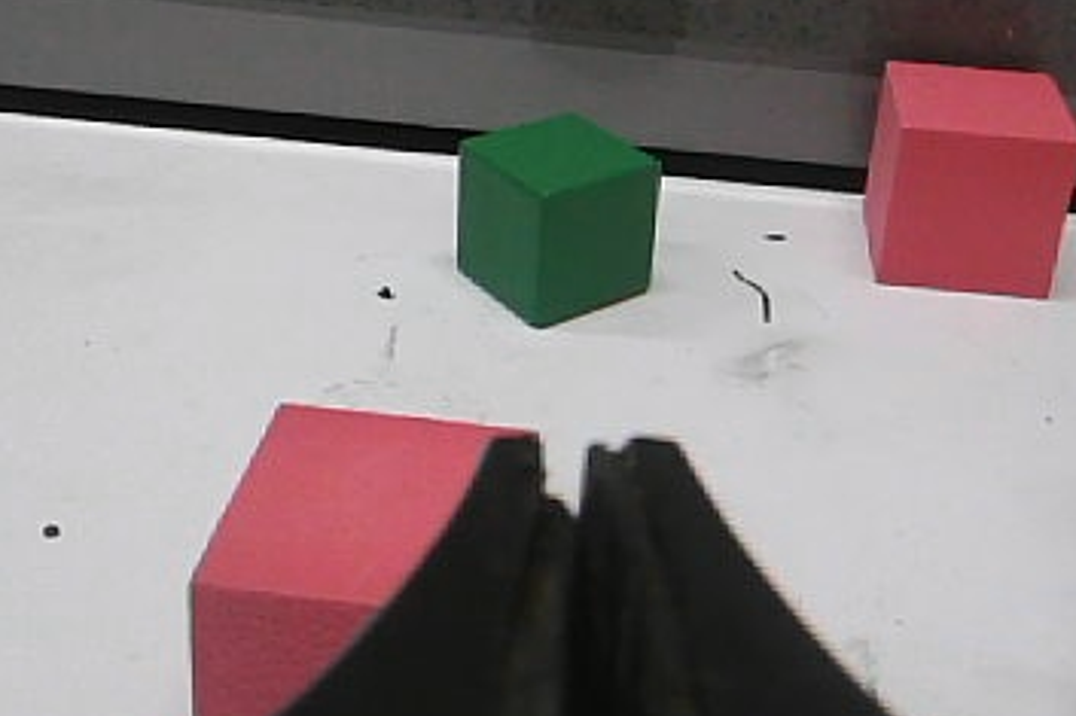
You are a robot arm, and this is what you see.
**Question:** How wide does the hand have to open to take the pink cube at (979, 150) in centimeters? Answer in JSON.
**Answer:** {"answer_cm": 6.6}

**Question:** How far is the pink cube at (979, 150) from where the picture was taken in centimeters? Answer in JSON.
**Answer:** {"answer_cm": 49.0}

